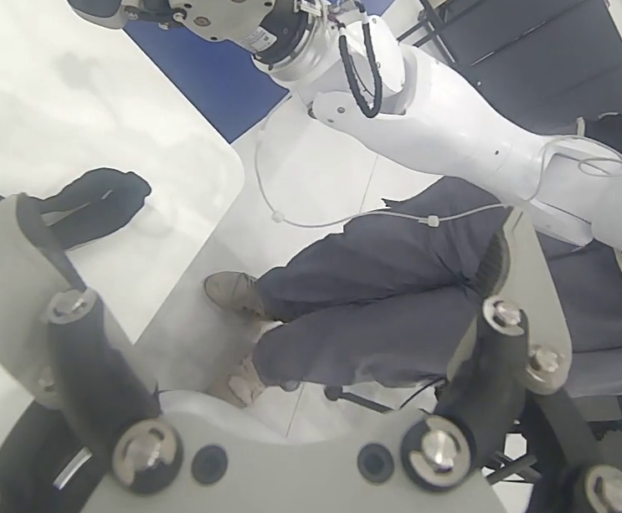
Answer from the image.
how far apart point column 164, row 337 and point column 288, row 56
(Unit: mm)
942 millimetres

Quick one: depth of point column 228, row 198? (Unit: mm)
Close to 539 millimetres.

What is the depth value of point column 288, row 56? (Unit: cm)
It's 30.3 centimetres away.

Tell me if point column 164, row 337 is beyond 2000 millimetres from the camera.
No.

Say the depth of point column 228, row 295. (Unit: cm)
Approximately 118.7 centimetres.

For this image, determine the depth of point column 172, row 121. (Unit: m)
The depth is 0.508 metres.

